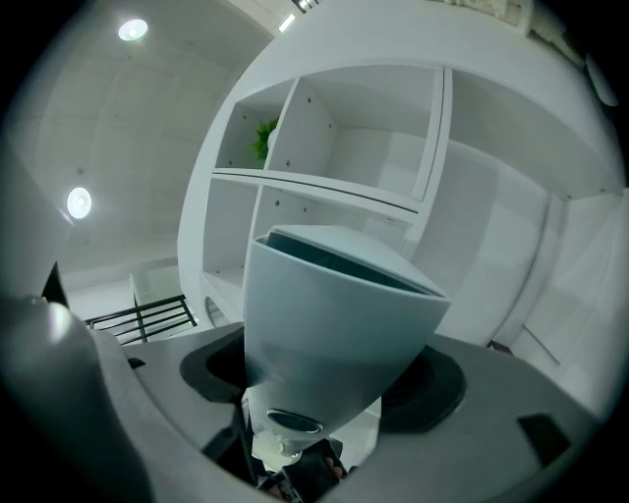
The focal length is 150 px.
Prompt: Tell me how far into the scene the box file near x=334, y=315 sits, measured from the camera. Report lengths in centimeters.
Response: 5.0

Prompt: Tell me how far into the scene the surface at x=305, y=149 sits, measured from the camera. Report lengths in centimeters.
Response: 35.8

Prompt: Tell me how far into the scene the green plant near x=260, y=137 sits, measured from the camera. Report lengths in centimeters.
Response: 36.7

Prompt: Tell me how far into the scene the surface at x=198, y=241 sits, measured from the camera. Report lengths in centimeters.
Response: 115.9

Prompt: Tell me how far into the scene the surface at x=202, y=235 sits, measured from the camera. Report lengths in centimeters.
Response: 49.9

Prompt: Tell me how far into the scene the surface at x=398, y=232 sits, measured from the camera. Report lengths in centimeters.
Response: 37.5

